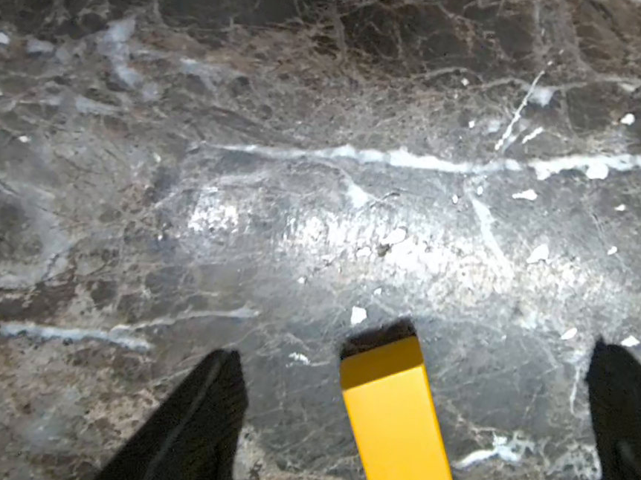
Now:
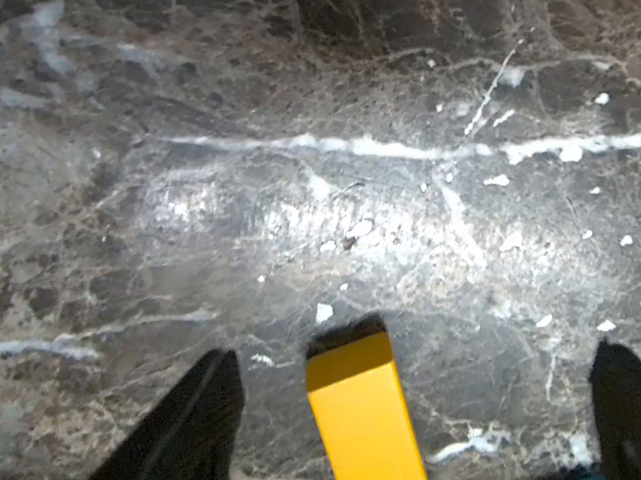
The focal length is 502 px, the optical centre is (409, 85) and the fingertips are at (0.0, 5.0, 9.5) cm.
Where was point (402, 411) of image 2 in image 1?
[430, 415]
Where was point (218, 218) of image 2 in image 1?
[264, 221]
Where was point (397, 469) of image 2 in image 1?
[424, 472]
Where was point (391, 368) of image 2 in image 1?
[420, 373]
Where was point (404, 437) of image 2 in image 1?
[432, 441]
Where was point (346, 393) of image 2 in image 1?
[377, 394]
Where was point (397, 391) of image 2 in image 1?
[426, 395]
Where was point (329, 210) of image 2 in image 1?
[365, 218]
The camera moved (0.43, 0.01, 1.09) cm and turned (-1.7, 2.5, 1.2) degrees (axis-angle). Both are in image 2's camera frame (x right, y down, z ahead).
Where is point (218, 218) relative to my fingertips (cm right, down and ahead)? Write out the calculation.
In image 1: (264, 221)
Lens distortion: small
Without the rotation = (264, 221) rotated by (1.7, -2.5, -1.2) degrees = (244, 210)
Shift in x = 244 - 218 = 26 px
Pixels from centre = 244 - 409 = -165 px
Depth = (focal length × move right - pixels from centre × move ahead) / shift = (502 × 0.43 - (-165) × 1.09) / 26 = (215.86 - (-179.85)) / 26 = 395.71 / 26 = 15.2 cm
Right of the camera ≈ -5.8 cm
Down from the camera ≈ 3.8 cm
From the fingertips = (right, down, depth) - fingertips = (-5.8, 3.8, 15.2) - (0.0, 5.0, 9.5) = (-5.8, -1.2, 5.7) cm
Is that point where the fingertips would close? no
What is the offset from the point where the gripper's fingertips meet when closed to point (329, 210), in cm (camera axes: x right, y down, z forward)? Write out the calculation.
In image 1: (365, 218)
Lens distortion: small
Without the rotation = (365, 218) rotated by (1.7, -2.5, -1.2) degrees = (346, 204)
Shift in x = 346 - 329 = 17 px
Pixels from centre = 346 - 409 = -63 px
Depth = (focal length × move right - pixels from centre × move ahead) / shift = (502 × 0.43 - (-63) × 1.09) / 17 = (215.86 - (-68.67)) / 17 = 284.53 / 17 = 16.7 cm
Right of the camera ≈ -2.7 cm
Down from the camera ≈ 3.9 cm
From the fingertips = (right, down, depth) - fingertips = (-2.7, 3.9, 16.7) - (0.0, 5.0, 9.5) = (-2.7, -1.1, 7.2) cm
Is that point where the fingertips would close? no
